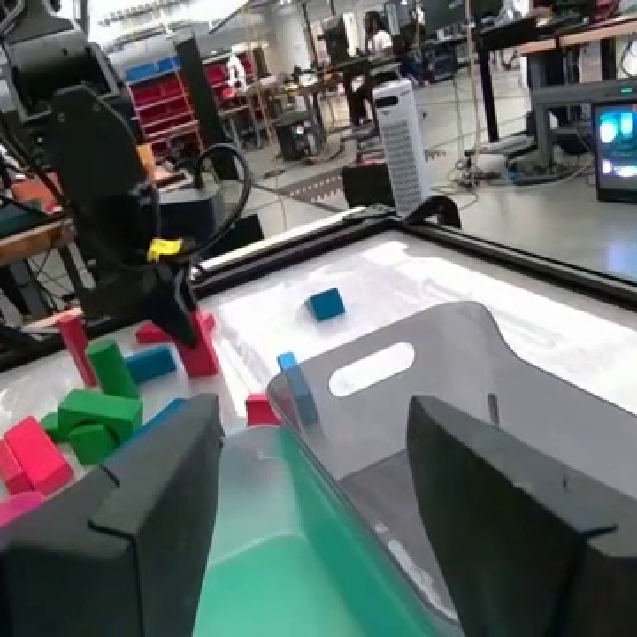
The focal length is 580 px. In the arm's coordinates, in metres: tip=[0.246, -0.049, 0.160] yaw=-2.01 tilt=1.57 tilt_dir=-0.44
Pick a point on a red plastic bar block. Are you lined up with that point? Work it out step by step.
Red plastic bar block: at (11, 475)
Going straight down, the gripper lands: below the image
Offset right in the image ≈ -0.250 m
Offset up in the image ≈ 0.264 m
Image right, in the arm's axes = (cos(yaw), sin(yaw)) = (cos(-2.01), sin(-2.01)) = (-0.425, -0.905)
Image up, in the arm's axes = (-sin(yaw), cos(yaw)) = (0.905, -0.425)
Move = offset right * image right + offset up * image up = -0.250 * (-0.425, -0.905) + 0.264 * (0.905, -0.425) = (0.345, 0.114) m
Goal = tip + move = (0.246, -0.049) + (0.345, 0.114) = (0.591, 0.065) m
Distance to move = sqrt(0.345^2 + 0.114^2) = 0.363 m
Lined up (within 0.02 m)? 0.363 >= 0.02, so no
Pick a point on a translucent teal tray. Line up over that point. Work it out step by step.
Translucent teal tray: at (303, 574)
Going straight down, the gripper lands: below the image
Offset right in the image ≈ -0.038 m
Offset up in the image ≈ 0.131 m
Image right, in the arm's axes = (cos(yaw), sin(yaw)) = (cos(-2.01), sin(-2.01)) = (-0.425, -0.905)
Image up, in the arm's axes = (-sin(yaw), cos(yaw)) = (0.905, -0.425)
Move = offset right * image right + offset up * image up = -0.038 * (-0.425, -0.905) + 0.131 * (0.905, -0.425) = (0.135, -0.021) m
Goal = tip + move = (0.246, -0.049) + (0.135, -0.021) = (0.381, -0.070) m
Distance to move = sqrt(0.135^2 + (-0.021)^2) = 0.137 m
Lined up to begin with (within 0.02 m)? 0.137 >= 0.02, so no
